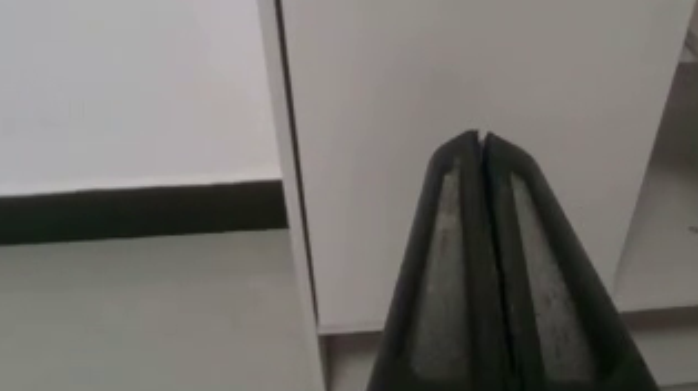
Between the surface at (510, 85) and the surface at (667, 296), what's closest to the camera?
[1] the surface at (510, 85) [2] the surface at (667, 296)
[1]
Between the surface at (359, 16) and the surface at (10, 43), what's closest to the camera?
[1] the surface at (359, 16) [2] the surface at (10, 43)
[1]
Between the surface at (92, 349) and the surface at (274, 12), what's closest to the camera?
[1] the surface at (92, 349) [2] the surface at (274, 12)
[2]
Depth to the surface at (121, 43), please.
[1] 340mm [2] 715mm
[2]
